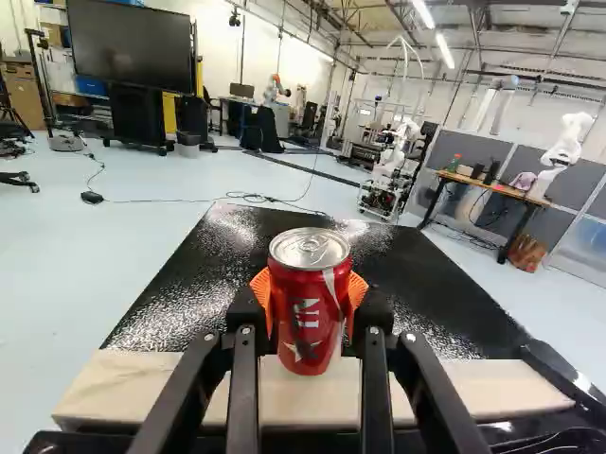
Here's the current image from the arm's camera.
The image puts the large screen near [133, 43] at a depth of 2.8 metres.
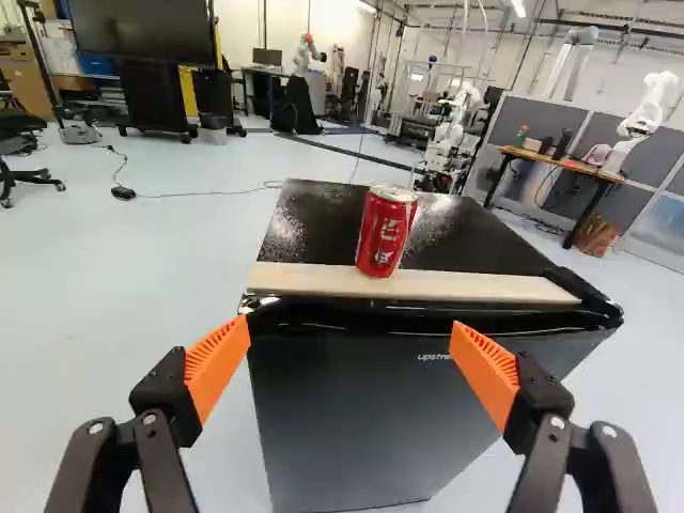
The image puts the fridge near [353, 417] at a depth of 0.4 metres.
